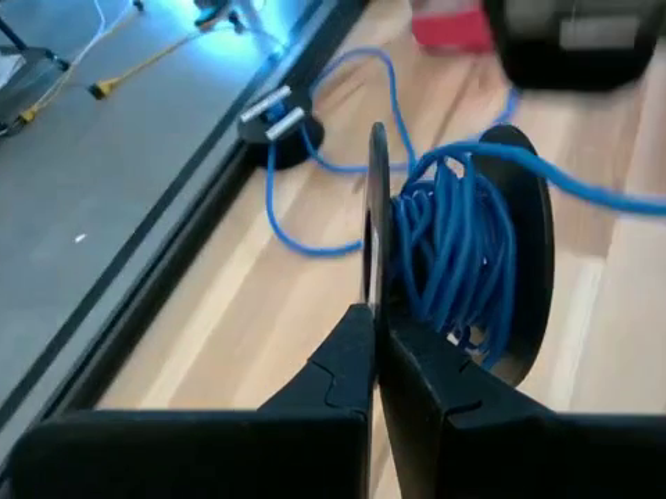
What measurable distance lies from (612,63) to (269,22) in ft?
8.91

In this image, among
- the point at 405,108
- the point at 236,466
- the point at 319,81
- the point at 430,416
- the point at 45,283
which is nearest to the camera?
the point at 236,466

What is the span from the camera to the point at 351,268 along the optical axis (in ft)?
1.02

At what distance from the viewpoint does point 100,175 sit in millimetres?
2073

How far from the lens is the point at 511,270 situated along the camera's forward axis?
0.370 feet

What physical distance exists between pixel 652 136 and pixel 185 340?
13.68 inches

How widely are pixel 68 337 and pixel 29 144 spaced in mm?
1496

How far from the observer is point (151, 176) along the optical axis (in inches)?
77.01

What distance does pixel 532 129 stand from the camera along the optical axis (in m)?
0.33

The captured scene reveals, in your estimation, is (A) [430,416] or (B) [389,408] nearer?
(A) [430,416]

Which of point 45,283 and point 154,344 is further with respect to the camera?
point 45,283

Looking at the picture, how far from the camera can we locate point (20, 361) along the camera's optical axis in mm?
1527

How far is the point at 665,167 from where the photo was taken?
284mm

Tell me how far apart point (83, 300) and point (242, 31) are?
1746 mm

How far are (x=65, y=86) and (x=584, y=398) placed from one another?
3.30 metres

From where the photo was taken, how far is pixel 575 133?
31.9 centimetres

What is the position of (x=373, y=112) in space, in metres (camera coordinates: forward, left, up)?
(0.394, -0.036, 0.119)

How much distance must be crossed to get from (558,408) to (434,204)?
165 millimetres

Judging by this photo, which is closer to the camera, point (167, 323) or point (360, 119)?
point (167, 323)

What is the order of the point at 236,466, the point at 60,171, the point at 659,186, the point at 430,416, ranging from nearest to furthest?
the point at 236,466 → the point at 430,416 → the point at 659,186 → the point at 60,171

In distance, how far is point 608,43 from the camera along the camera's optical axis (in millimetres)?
118

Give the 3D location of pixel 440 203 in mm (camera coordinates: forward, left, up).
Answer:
(118, -28, 12)

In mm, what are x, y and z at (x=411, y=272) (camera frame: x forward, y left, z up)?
(114, -20, -6)
